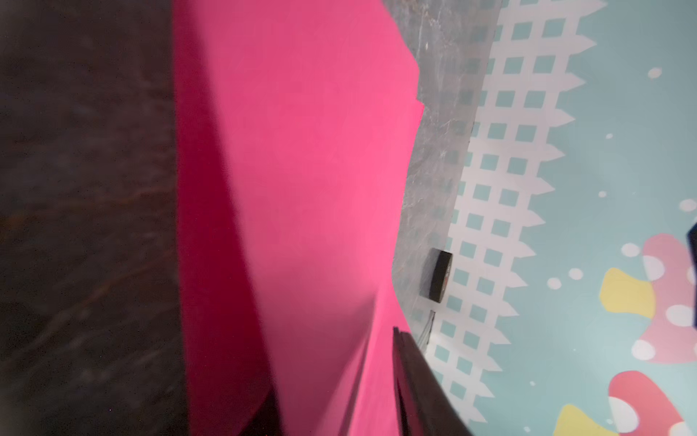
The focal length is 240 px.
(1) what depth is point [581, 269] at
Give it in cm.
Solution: 44.1
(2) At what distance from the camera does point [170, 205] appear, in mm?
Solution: 49
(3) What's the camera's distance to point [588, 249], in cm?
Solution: 43.5
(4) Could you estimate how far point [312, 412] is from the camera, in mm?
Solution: 93
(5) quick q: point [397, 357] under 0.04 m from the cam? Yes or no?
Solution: no
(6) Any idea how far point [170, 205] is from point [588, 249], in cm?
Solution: 60.4
